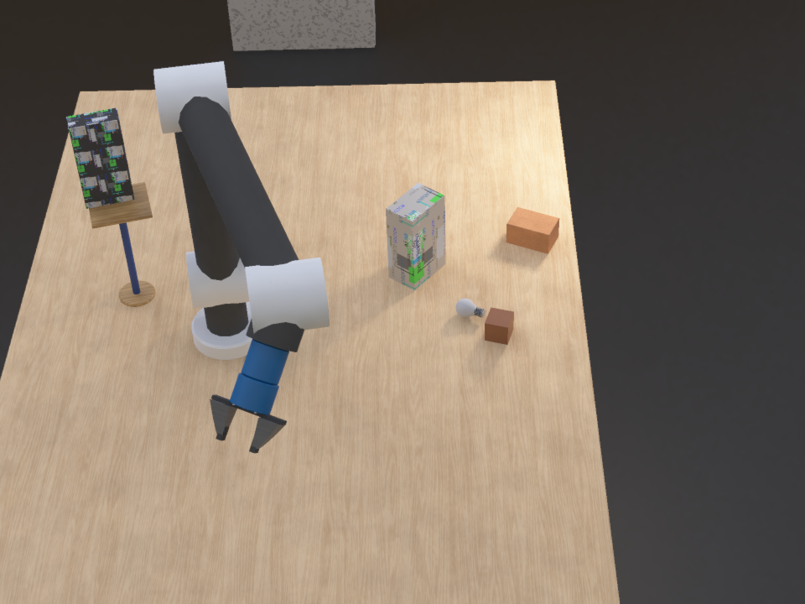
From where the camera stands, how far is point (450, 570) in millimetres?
2346

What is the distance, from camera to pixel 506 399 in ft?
8.557

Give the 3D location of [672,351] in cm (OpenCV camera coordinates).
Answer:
(64.7, 11.9, 362.2)

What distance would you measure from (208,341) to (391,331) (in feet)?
1.080

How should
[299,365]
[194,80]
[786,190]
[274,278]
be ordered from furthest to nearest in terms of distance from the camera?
[786,190] → [299,365] → [194,80] → [274,278]

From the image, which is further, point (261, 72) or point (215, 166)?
point (261, 72)

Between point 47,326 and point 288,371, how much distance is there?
46.9 cm

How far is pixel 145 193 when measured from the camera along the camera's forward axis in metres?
2.702

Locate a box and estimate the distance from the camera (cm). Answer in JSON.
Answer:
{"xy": [416, 236], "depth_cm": 273.8}

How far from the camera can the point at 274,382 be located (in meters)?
2.138

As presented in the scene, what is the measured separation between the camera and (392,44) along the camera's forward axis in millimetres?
4632

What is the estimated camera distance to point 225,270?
2587 mm

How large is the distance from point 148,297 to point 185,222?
9.04 inches

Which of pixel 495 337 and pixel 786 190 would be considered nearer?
pixel 495 337

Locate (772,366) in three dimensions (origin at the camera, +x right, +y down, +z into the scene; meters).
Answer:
(0.875, 0.152, 3.577)

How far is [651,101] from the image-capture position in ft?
14.347

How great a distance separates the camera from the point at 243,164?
2237mm

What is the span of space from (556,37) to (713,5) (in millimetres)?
527
